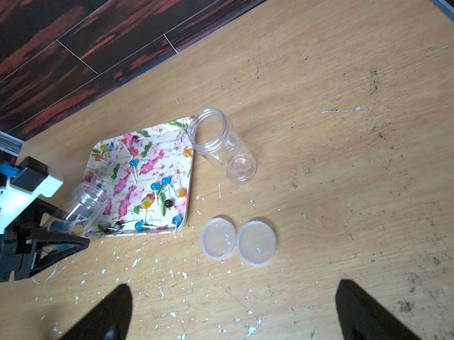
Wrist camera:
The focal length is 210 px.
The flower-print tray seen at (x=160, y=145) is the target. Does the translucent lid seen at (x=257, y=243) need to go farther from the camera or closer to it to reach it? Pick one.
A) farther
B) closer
A
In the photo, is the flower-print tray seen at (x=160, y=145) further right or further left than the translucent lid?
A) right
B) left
B
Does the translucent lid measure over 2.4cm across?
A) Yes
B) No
A
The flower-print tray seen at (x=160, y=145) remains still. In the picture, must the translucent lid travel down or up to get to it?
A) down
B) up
B
